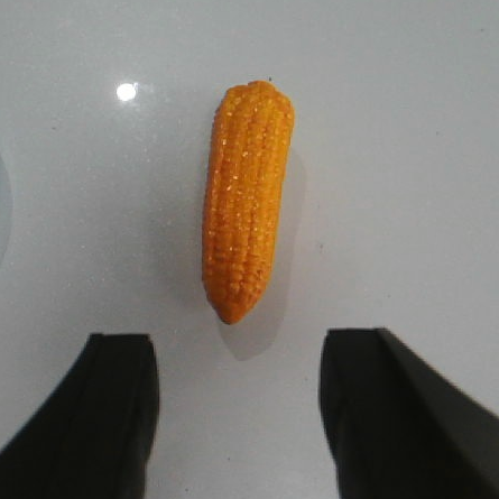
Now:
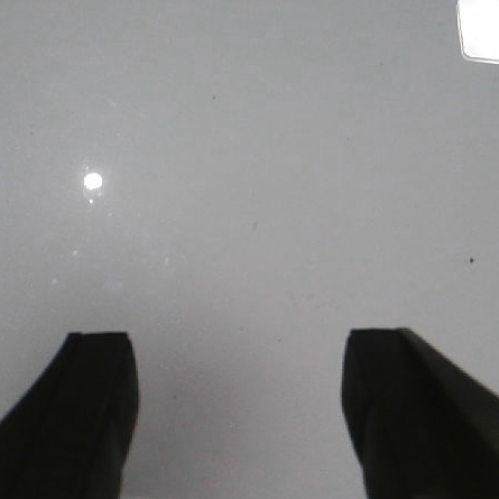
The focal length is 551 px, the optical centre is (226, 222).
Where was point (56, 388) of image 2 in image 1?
on the gripper
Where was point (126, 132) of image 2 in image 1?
[159, 124]
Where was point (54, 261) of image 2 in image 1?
[83, 287]
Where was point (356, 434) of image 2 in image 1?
on the gripper
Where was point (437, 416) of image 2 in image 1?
on the gripper
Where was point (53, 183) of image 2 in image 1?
[78, 190]
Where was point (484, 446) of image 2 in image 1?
on the gripper
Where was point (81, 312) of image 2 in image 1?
hidden
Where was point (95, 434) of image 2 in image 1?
on the gripper
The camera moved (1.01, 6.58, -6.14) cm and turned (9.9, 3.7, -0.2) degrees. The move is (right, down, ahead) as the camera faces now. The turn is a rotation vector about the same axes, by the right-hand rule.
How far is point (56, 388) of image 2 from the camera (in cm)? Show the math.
In image 1: it moves with the camera, so can't triangulate
Estimated depth ≈ 9.2 cm
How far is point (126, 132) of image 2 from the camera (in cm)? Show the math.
In image 1: (159, 124)
Lens distortion: small
With the camera's turn undone = (159, 124) rotated by (-9.9, -3.7, 0.2) degrees = (124, 219)
Shift in y = 219 - 132 = 87 px
Pixels from centre = 219 - 222 = -3 px
Depth = (focal length * move down - pixels from centre * move ahead) / shift = (551 * 6.58 - (-3) * (-6.14)) / 87 = (3625.58 - 18.42) / 87 = 3607.16 / 87 = 41.5 cm
